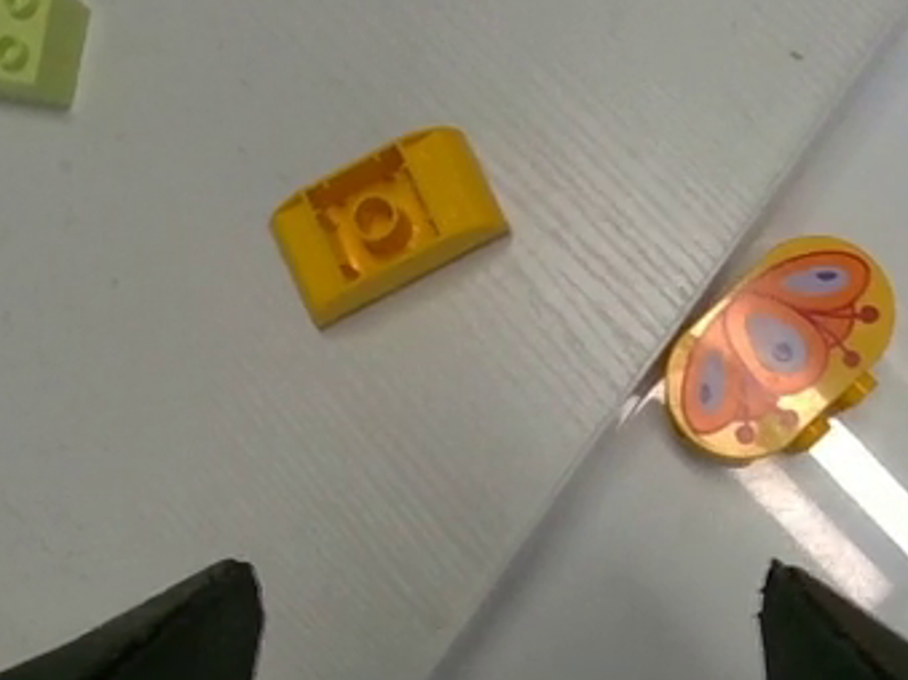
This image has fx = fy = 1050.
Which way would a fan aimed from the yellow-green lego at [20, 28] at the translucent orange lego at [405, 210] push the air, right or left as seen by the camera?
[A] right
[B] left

[A]

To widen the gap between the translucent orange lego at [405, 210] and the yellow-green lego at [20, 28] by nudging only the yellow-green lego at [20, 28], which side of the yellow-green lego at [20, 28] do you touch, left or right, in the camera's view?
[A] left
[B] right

[B]

